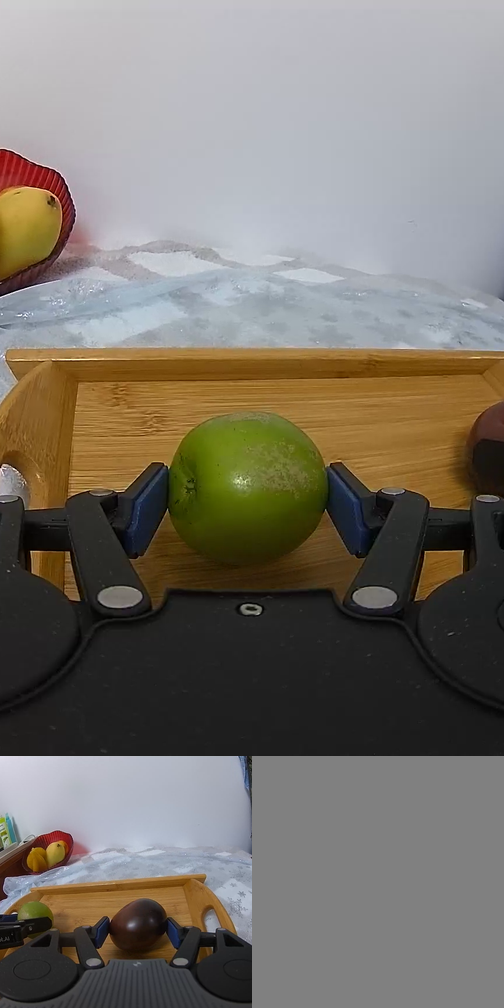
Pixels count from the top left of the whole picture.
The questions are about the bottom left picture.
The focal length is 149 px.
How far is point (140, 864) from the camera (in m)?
0.39
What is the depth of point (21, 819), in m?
0.56
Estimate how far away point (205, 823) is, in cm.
49.3
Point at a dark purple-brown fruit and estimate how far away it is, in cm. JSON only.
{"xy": [138, 925], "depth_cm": 12.0}
